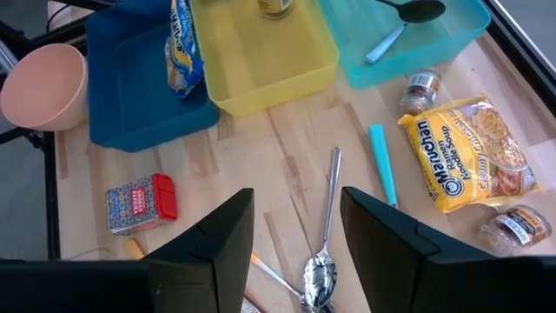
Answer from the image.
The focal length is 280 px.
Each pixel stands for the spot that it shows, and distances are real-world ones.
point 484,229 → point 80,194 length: 57.5cm.
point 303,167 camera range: 40.4cm.
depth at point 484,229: 32.5cm.
